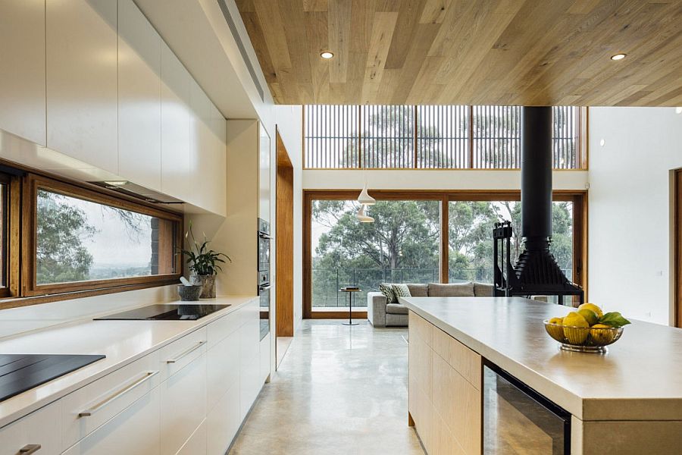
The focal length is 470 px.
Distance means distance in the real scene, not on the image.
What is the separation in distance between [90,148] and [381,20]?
1779mm

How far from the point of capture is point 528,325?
6.99ft

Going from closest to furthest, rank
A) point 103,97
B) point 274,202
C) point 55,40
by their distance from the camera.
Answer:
1. point 55,40
2. point 103,97
3. point 274,202

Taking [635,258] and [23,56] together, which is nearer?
[23,56]

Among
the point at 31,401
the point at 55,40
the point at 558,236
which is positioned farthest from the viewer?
the point at 558,236

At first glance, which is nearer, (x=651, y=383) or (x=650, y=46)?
(x=651, y=383)

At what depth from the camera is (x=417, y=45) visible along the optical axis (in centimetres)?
305

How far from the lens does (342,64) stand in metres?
3.36

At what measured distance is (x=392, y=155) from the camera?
28.5ft

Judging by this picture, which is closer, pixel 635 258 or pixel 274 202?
pixel 274 202

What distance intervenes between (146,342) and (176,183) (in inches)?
44.8

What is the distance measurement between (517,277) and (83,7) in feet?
15.0

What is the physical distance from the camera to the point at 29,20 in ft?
4.27

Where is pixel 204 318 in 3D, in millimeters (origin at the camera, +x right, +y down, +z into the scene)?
(-662, 444, 2301)

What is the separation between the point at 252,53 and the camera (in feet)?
10.4

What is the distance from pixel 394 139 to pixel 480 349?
7.35 meters

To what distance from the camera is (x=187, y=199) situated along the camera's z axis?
2.79 metres

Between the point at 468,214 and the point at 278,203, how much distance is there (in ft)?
12.2

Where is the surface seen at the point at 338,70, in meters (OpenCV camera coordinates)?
(-0.02, -1.16, 3.50)

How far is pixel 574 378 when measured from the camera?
1.18m

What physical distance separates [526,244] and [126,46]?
174 inches

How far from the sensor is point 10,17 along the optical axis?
1223 millimetres

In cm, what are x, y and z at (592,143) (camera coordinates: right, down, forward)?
(452, -150, 849)
